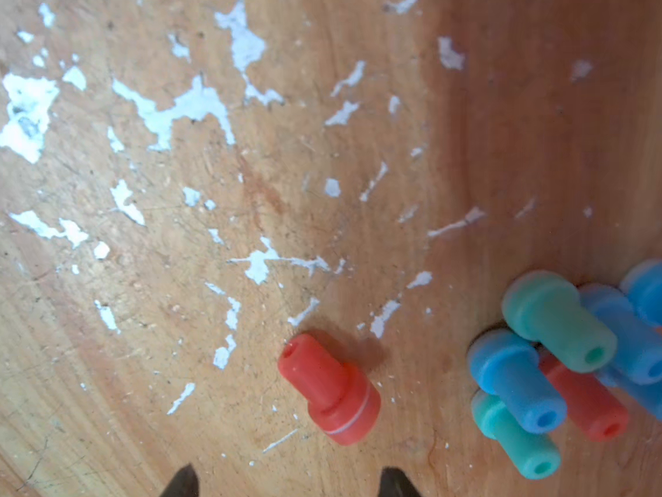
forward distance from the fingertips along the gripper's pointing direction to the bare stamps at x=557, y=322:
55 mm
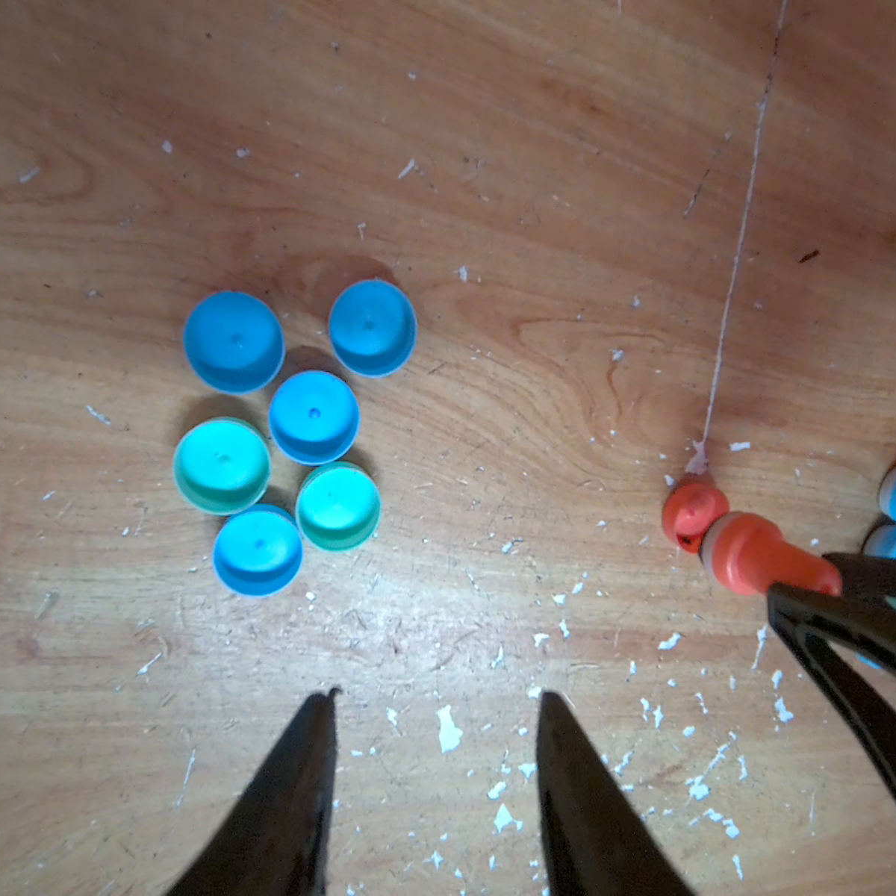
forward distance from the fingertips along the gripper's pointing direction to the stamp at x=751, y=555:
77 mm
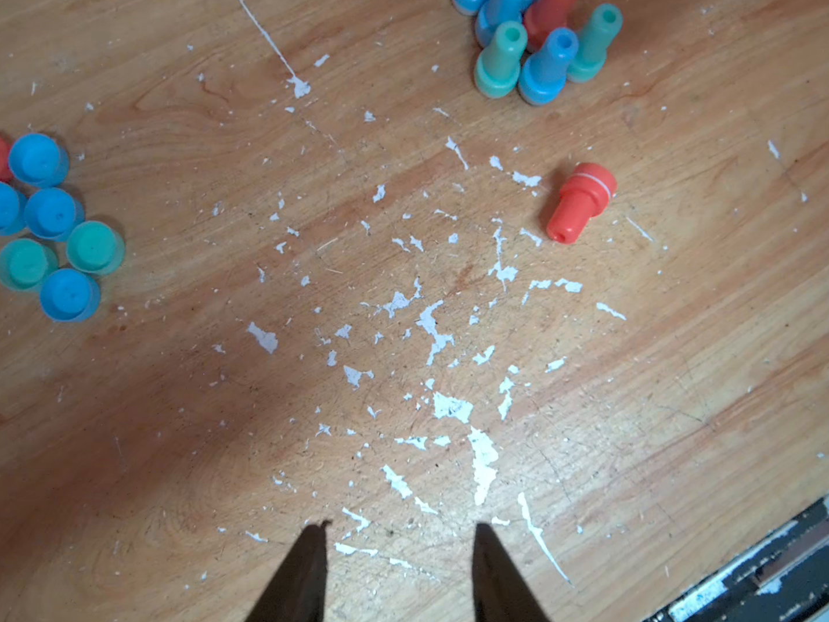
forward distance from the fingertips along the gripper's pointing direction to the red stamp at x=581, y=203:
161 mm
